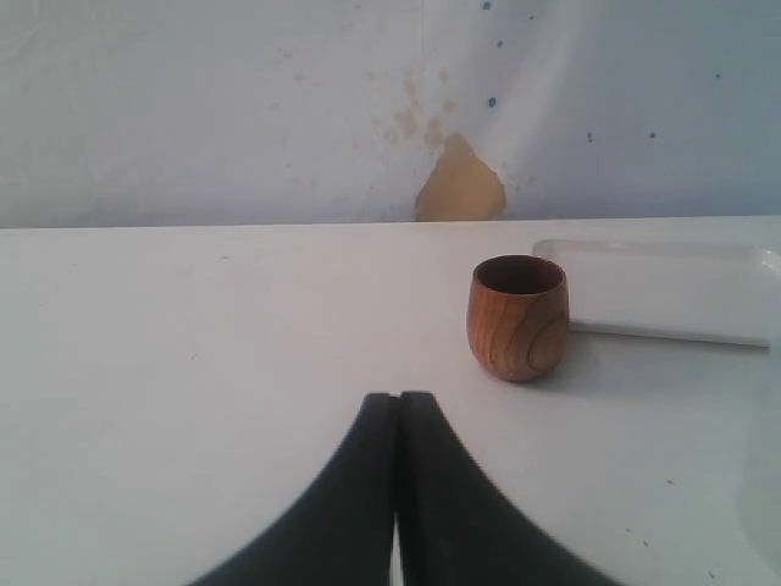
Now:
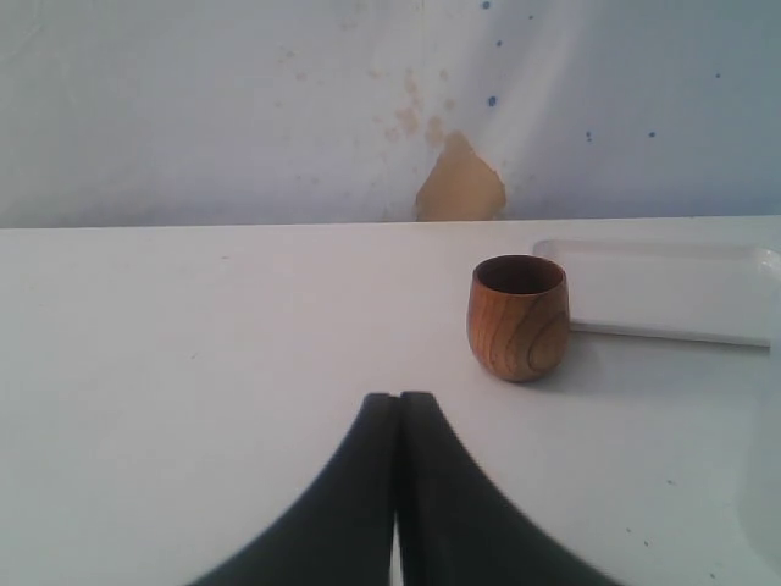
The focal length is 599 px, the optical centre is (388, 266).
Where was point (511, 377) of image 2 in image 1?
[511, 377]
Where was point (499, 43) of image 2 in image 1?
[500, 44]
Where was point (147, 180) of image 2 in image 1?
[146, 181]
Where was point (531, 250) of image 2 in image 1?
[531, 251]
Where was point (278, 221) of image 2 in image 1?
[278, 222]
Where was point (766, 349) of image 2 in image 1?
[766, 349]
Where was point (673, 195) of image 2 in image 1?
[672, 196]
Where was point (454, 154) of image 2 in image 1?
[454, 155]
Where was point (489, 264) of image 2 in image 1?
[489, 264]
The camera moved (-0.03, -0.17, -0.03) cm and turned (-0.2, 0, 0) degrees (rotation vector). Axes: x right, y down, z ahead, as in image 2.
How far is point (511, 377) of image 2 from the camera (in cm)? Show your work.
In image 1: (511, 377)
Lens distortion: small
Without the rotation = (511, 377) rotated by (0.2, 0, 0) degrees = (511, 375)
Shift in y = 375 − 377 = -2 px, too small to triangulate
Depth by eye ≈ 43.2 cm
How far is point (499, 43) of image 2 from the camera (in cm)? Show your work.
In image 1: (500, 44)
Lens distortion: small
Without the rotation = (500, 44) rotated by (0.2, 0, 0) degrees = (500, 42)
Shift in x = 500 − 499 = 1 px, too small to triangulate
Depth by eye ≈ 67.3 cm
